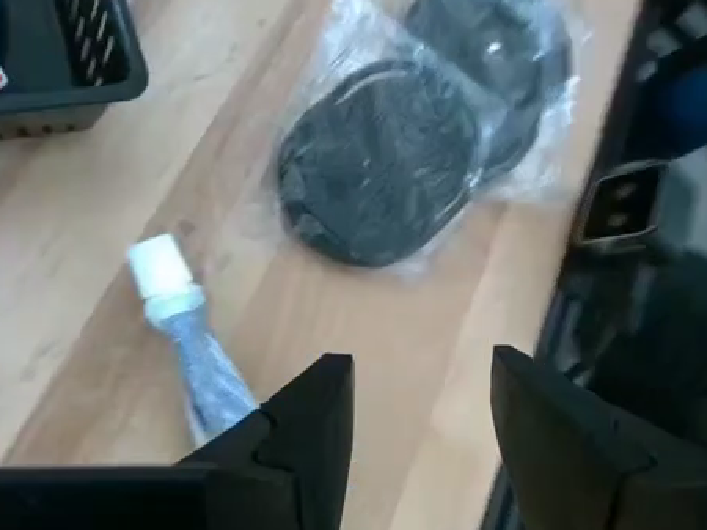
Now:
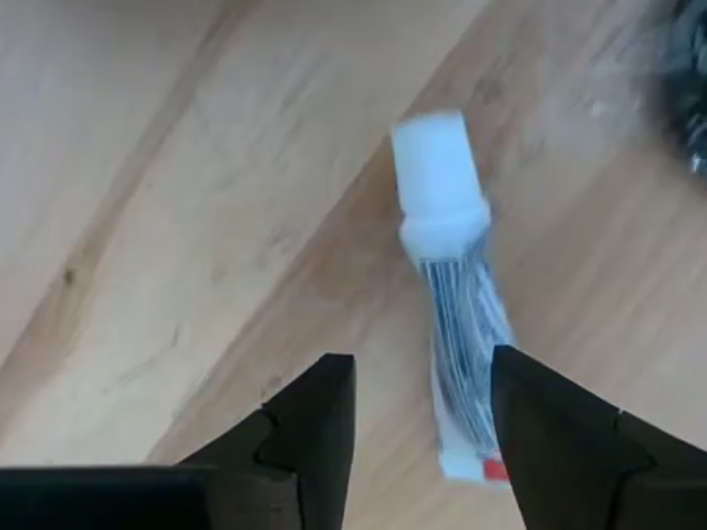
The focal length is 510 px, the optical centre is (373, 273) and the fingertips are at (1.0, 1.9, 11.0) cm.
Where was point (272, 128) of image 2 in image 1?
[32, 271]
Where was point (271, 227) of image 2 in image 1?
[36, 342]
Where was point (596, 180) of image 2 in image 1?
[268, 270]
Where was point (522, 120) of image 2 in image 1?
[212, 243]
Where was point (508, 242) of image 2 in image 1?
[223, 319]
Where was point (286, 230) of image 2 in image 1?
[51, 341]
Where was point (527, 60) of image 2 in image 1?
[207, 207]
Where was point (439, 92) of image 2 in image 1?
[155, 230]
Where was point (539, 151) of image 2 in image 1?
[227, 259]
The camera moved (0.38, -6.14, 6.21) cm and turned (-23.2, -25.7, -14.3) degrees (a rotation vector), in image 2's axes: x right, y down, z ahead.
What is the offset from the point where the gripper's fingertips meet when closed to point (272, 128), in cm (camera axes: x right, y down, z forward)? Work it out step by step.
Match in image 1: (32, 271)
Lens distortion: small
With the camera's turn undone = (32, 271) rotated by (23.2, 25.7, 14.3) degrees = (317, 15)
Parallax in y = 15 - 128 = -113 px
Pixels from centre = 15 - 273 = -258 px
Depth = (focal length * move down - pixels from centre * move ahead) / parallax = (510 * (-6.14) - (-258) * 6.21) / (-113) = (-3131.4 - (-1602.18)) / (-113) = -1529.22 / (-113) = 13.5 cm
Right of the camera = (x - centre x) * depth / focal length = (272 - 373) * 13.5 / 510 = -2.7 cm
Down from the camera = (y - centre y) * depth / focal length = (128 - 273) * 13.5 / 510 = -3.8 cm
From the fingertips = (right, down, depth) - fingertips = (-2.7, -3.8, 13.5) - (1.0, 1.9, 11.0) = (-3.7, -5.7, 2.5) cm
Would closing now pinch that exact spot? no
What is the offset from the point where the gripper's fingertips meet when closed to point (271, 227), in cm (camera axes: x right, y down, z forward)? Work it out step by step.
Match in image 1: (36, 342)
Lens distortion: small
With the camera's turn undone = (36, 342) rotated by (23.2, 25.7, 14.3) degrees = (314, 86)
Parallax in y = 86 - 227 = -141 px
Pixels from centre = 86 - 273 = -187 px
Depth = (focal length * move down - pixels from centre * move ahead) / parallax = (510 * (-6.14) - (-187) * 6.21) / (-141) = (-3131.4 - (-1161.27)) / (-141) = -1970.13 / (-141) = 14.0 cm
Right of the camera = (x - centre x) * depth / focal length = (271 - 373) * 14.0 / 510 = -2.8 cm
Down from the camera = (y - centre y) * depth / focal length = (227 - 273) * 14.0 / 510 = -1.3 cm
From the fingertips = (right, down, depth) - fingertips = (-2.8, -1.3, 14.0) - (1.0, 1.9, 11.0) = (-3.8, -3.2, 3.0) cm
Would closing now pinch that exact spot? no
